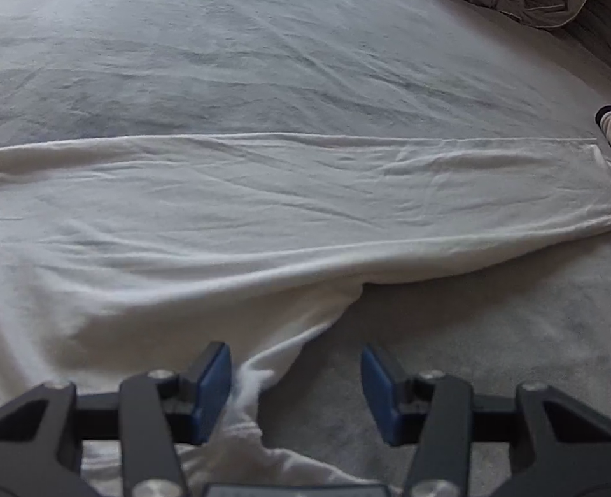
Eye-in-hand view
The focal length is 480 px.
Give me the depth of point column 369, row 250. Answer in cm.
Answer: About 22.0 cm.
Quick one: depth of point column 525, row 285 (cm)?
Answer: About 24.8 cm.
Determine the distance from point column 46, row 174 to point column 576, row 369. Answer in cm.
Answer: About 28.5 cm.
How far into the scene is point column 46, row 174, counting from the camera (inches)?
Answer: About 8.2 in.
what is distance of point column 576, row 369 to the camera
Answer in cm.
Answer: About 21.2 cm.
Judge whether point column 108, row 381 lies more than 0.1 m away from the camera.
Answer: Yes.
